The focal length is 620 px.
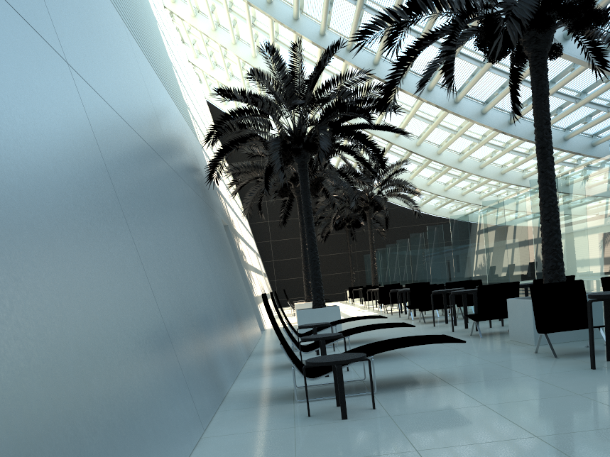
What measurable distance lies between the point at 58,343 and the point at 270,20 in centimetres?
2105

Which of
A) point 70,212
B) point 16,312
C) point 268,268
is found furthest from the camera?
point 268,268

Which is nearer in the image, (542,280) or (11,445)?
(11,445)

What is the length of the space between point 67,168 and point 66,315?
4.62ft

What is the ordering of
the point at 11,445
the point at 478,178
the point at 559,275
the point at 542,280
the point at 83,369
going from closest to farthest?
the point at 11,445, the point at 83,369, the point at 559,275, the point at 542,280, the point at 478,178

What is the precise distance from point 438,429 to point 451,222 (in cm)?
1323

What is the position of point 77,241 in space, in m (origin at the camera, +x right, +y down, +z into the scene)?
(-1.38, 0.08, 3.84)

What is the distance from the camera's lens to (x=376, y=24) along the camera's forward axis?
9.38 m

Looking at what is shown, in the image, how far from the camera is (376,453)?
400 centimetres

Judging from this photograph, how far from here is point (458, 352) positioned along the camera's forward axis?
8712 millimetres

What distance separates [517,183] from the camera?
27.3 metres

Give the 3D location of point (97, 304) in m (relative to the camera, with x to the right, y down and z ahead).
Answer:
(-1.25, 0.46, 3.74)

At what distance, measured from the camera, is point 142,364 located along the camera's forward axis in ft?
13.7

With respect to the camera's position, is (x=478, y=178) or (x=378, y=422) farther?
(x=478, y=178)

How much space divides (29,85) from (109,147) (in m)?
1.71

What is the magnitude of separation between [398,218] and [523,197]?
87.4 ft

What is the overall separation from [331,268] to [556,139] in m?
20.1

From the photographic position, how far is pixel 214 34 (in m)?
27.5

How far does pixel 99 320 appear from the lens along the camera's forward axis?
3.65m

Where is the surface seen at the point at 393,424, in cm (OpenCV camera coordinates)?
(71, 155, 476)

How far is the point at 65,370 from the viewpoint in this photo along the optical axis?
9.42 feet

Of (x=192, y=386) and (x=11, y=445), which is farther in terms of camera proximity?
(x=192, y=386)

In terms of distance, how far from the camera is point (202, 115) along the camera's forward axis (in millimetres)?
27386
